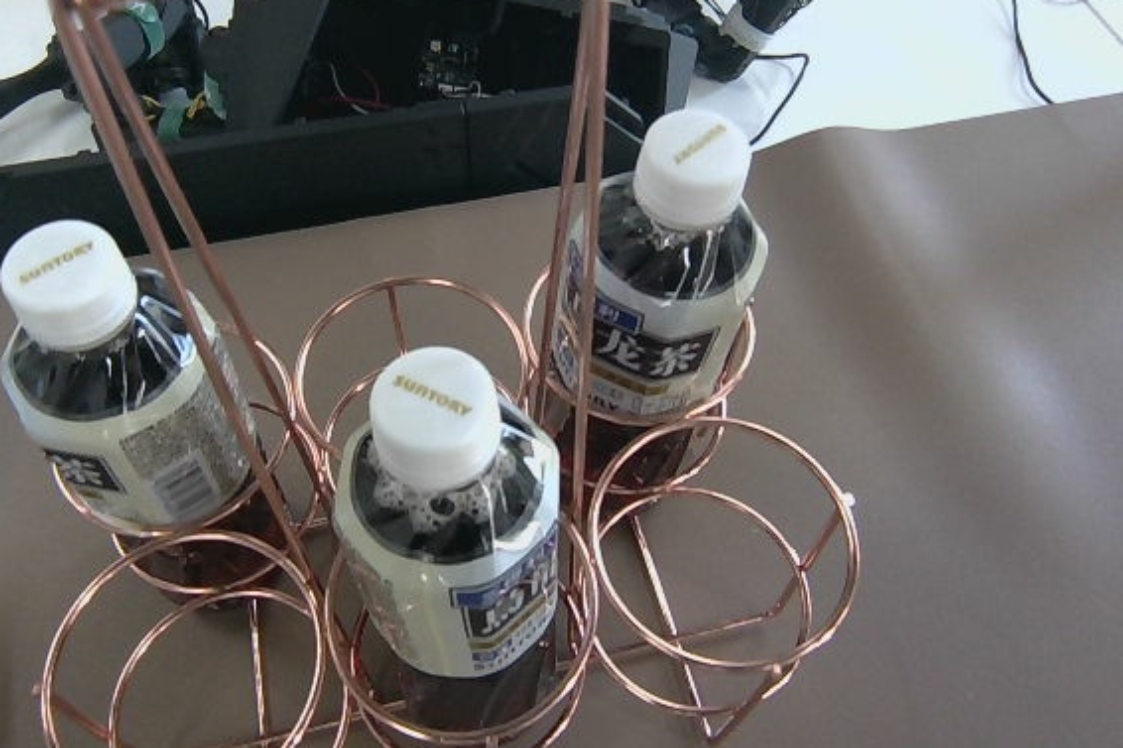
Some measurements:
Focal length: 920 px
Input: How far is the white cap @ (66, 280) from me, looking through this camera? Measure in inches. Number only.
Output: 9.4
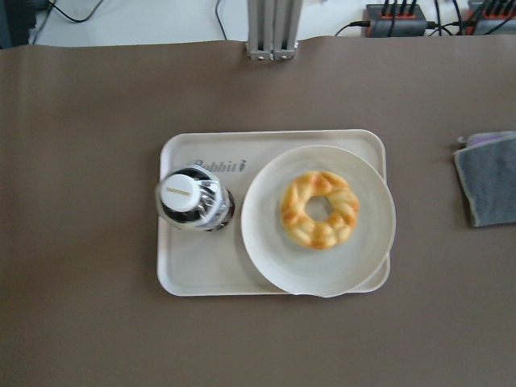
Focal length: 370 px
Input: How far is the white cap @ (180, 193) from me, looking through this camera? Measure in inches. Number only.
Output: 14.0
